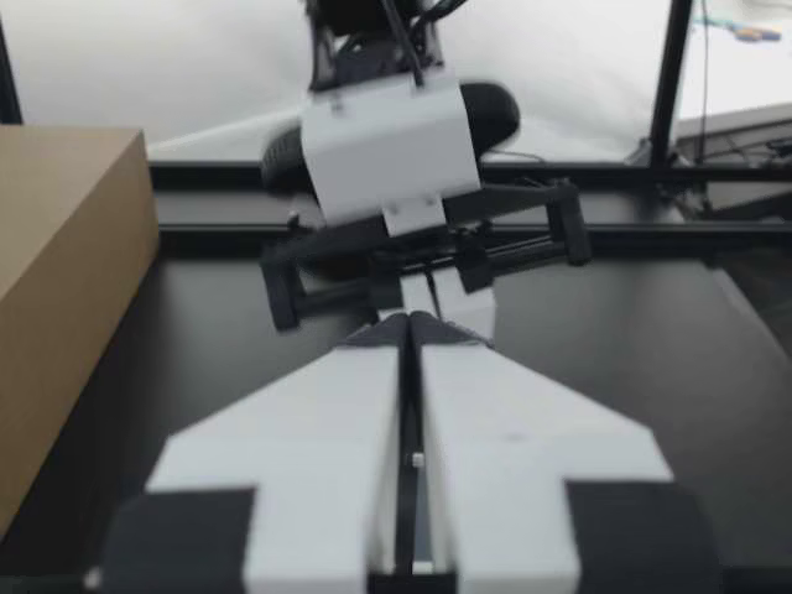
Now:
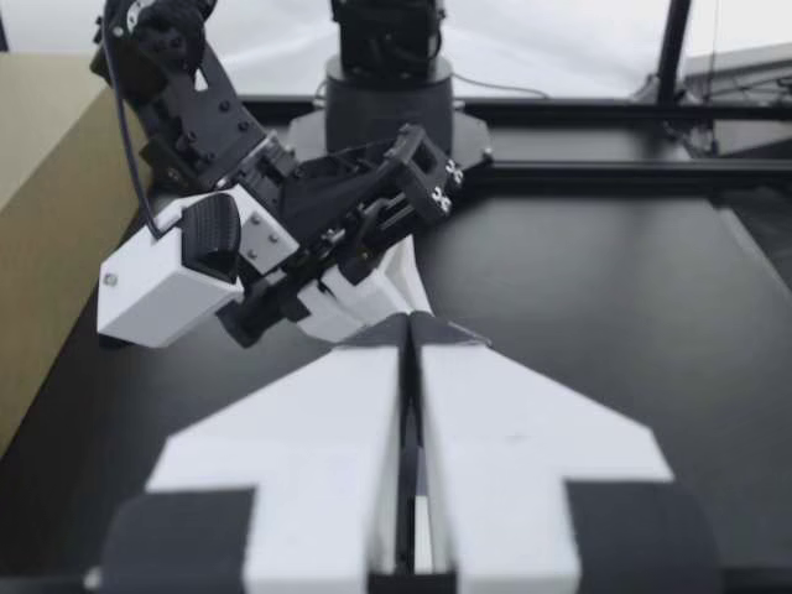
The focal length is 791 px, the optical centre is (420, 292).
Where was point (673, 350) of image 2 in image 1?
[670, 409]
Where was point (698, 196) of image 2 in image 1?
[692, 258]
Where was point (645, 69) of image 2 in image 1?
[638, 133]
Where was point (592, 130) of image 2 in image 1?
[588, 192]
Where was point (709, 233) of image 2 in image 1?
[703, 293]
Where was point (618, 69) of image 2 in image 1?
[612, 133]
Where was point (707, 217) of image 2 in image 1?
[700, 277]
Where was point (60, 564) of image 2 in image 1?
out of view
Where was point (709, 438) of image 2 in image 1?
[706, 497]
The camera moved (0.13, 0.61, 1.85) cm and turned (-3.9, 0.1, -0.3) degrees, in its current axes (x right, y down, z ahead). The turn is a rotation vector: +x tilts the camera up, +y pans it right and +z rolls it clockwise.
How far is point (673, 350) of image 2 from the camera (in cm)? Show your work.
Same point in image 1: (670, 409)
Lens distortion: small
With the camera's turn undone = (670, 409) rotated by (3.9, -0.1, 0.3) degrees = (666, 356)
Disparity in x = 666 - 673 = -7 px, too small to triangulate
Estimated depth ≈ 55.8 cm
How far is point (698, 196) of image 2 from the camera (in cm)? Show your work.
Same point in image 1: (692, 258)
Lens distortion: small
With the camera's turn undone = (692, 258) rotated by (3.9, -0.1, 0.3) degrees = (692, 205)
Disparity in y = 205 - 196 = 9 px, too small to triangulate
Estimated depth ≈ 74.7 cm
